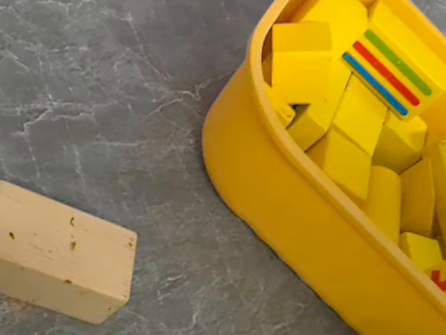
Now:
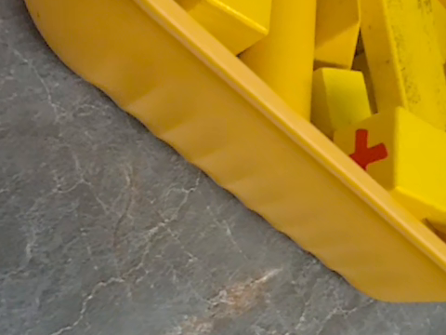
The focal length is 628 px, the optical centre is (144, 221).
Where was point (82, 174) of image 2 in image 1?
[231, 277]
